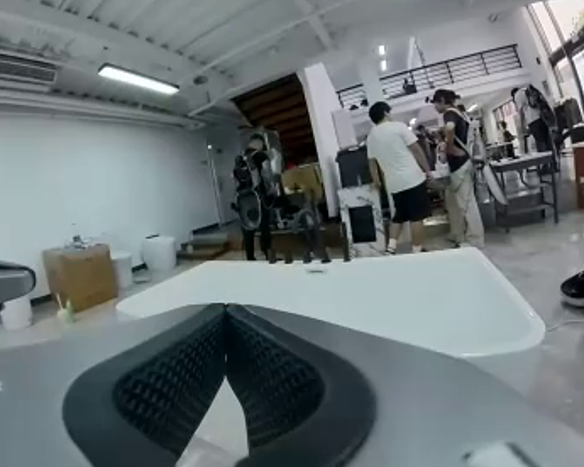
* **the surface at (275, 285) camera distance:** 3.8 ft.
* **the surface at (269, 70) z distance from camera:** 10.4 ft.
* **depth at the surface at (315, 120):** 11.3 ft.
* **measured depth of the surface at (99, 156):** 9.5 ft.
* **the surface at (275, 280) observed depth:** 4.0 ft.
